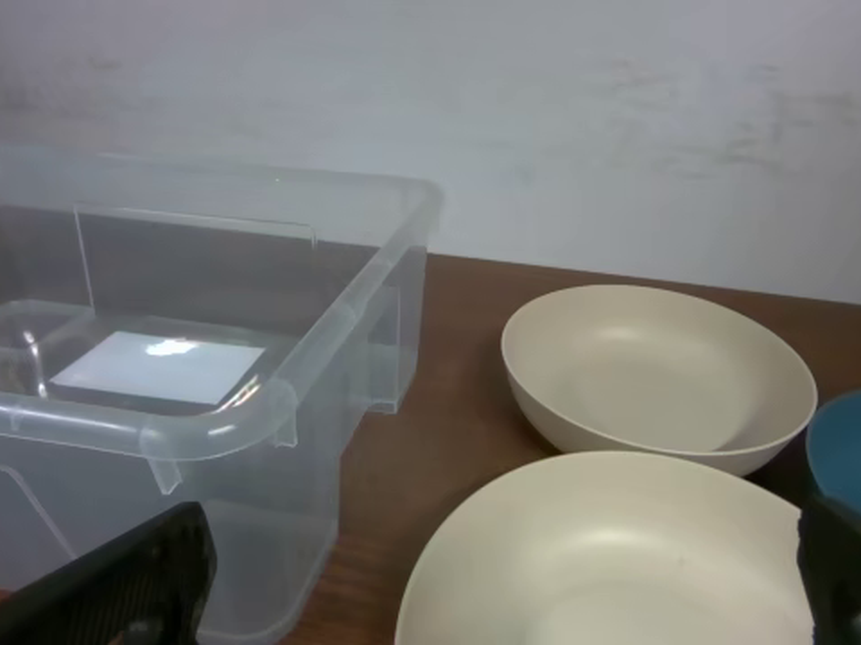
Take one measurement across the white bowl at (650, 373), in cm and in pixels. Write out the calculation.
True span ≈ 19.3 cm
Edges: (505, 355), (814, 397)
Span in pixels = sqrt((814 - 505)^2 + (397 - 355)^2) = 312 px
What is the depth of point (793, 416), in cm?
34.9
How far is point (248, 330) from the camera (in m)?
0.467
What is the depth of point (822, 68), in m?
0.501
